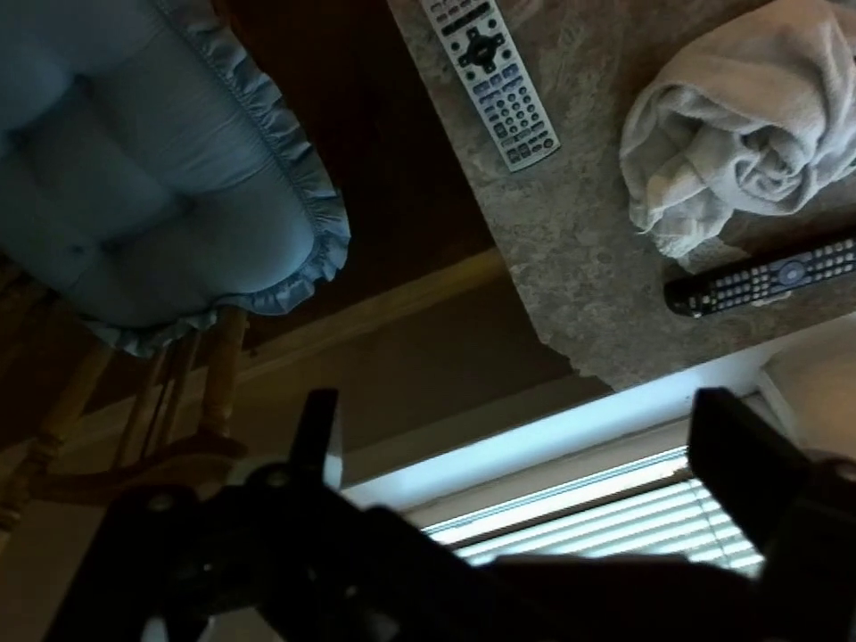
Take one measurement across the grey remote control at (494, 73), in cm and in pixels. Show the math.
Physical size ≈ 5.0 cm
Opposite edges: (465, 88), (521, 60)
Size in the image = √((521 − 465)² + (88 − 60)²) = 63 px
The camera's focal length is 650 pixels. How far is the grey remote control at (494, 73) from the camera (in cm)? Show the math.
Distance = focal length × physical size / size in the image = 650 × 5.0 / 63 = 51.6 cm
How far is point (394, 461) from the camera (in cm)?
100.4
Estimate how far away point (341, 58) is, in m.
1.072
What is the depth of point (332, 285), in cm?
135.6
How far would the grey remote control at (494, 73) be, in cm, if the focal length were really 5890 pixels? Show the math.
Distance = focal length × physical size / size in the image = 5890 × 5.0 / 63 = 467.5 cm
